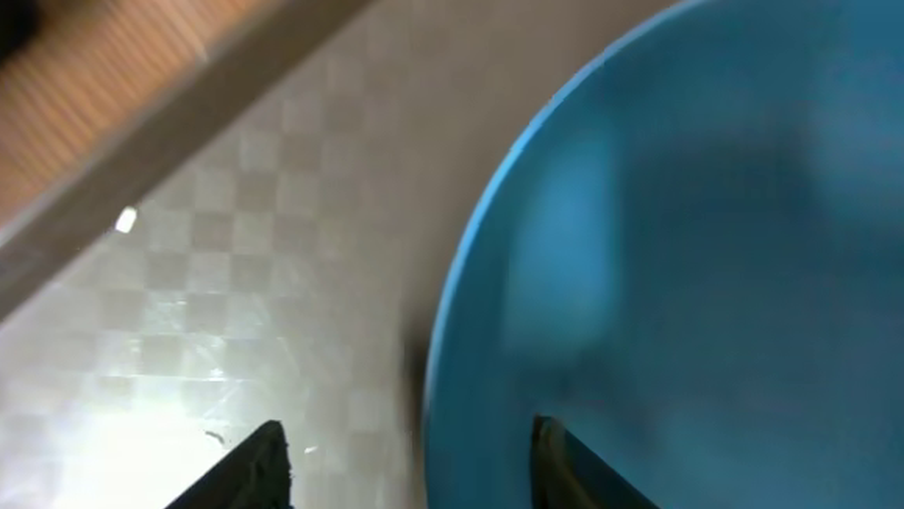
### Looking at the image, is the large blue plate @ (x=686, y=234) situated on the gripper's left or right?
right

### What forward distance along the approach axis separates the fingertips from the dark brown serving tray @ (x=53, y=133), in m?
approx. 0.086m

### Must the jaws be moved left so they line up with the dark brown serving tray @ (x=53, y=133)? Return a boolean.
true

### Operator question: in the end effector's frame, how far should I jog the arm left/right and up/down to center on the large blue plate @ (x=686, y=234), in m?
0.083m to the right and 0.022m up

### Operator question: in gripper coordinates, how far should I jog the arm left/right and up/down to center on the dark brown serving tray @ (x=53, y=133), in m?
0.107m to the left and 0.048m up

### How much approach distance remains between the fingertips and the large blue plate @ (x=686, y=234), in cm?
approx. 6.7cm

